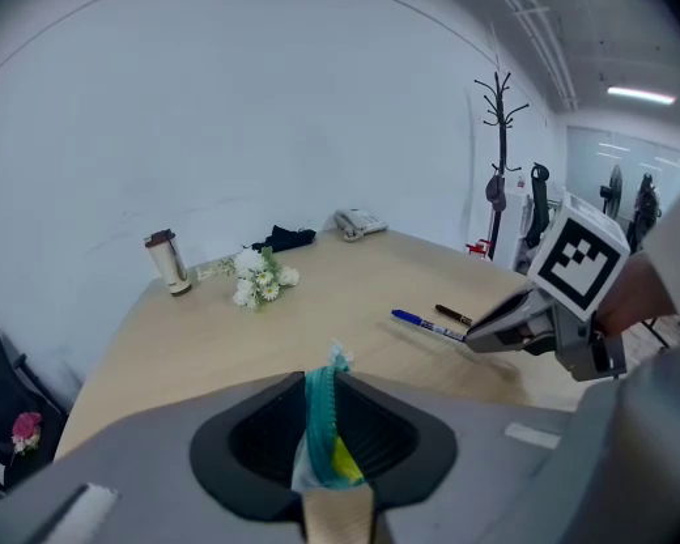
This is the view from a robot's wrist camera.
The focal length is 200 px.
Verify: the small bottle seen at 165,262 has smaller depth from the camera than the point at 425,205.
yep

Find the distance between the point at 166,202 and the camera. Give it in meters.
0.545 meters

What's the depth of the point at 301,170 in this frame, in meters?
0.758 meters

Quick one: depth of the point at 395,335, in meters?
0.296 meters

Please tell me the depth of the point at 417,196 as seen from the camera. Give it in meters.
1.117 meters

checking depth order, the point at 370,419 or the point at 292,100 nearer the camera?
the point at 370,419

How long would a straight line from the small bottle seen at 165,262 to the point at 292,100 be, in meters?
0.753 meters

